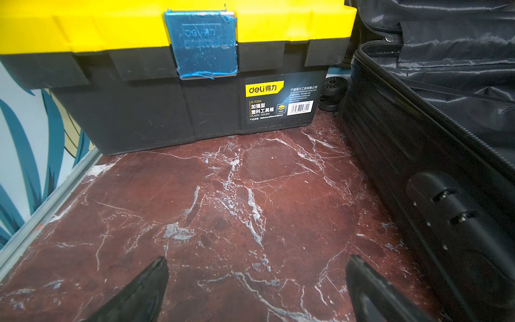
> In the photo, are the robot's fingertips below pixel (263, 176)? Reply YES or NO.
YES.
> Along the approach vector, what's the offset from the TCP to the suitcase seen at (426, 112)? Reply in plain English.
Depth-wise, along the approach, the suitcase seen at (426, 112) lies in front of the fingers by 9.0 centimeters.
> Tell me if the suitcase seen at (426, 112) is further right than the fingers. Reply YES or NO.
YES
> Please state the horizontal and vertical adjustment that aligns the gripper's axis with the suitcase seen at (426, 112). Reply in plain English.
To center the suitcase seen at (426, 112) on the tool axis, the gripper moves 14.3 centimeters to the right and 5.4 centimeters up.
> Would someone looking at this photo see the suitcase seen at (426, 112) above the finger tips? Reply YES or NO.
YES.
